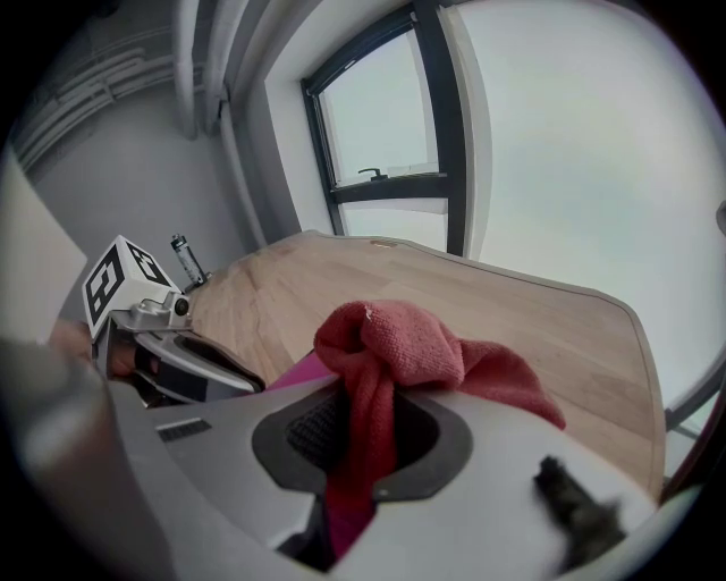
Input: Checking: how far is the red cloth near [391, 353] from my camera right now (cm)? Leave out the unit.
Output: 7.5
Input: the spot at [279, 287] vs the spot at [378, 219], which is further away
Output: spot at [378, 219]
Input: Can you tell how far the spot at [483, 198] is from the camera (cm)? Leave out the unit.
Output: 56.9
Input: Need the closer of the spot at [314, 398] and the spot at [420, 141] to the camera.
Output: spot at [314, 398]
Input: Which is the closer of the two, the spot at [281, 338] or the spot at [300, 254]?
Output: spot at [281, 338]
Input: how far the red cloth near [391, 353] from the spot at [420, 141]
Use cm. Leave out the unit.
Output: 93.0
